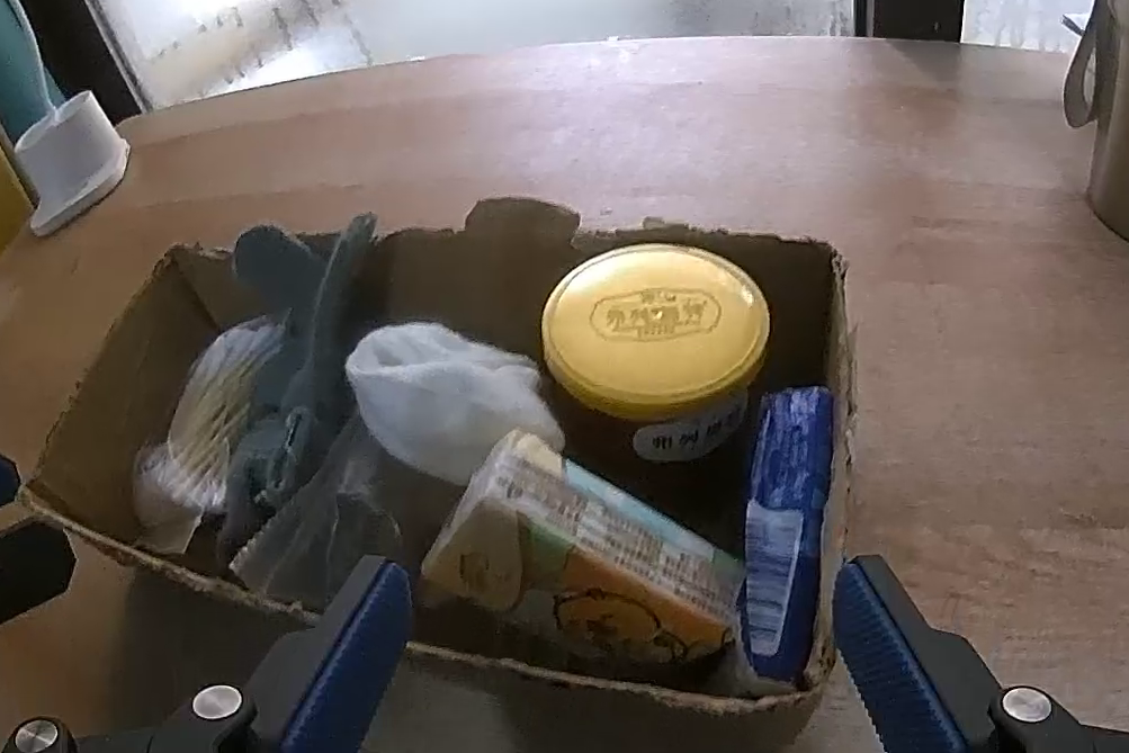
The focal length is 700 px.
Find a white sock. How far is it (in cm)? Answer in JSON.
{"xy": [440, 384], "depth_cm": 16.1}
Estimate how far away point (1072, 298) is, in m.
0.244
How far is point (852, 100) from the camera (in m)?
0.359
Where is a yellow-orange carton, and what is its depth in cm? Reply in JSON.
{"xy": [587, 564], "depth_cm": 13.7}
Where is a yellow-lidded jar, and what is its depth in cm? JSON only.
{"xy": [656, 328], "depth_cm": 17.1}
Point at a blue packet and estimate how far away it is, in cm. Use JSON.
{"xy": [789, 519], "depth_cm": 14.2}
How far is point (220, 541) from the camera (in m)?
0.185
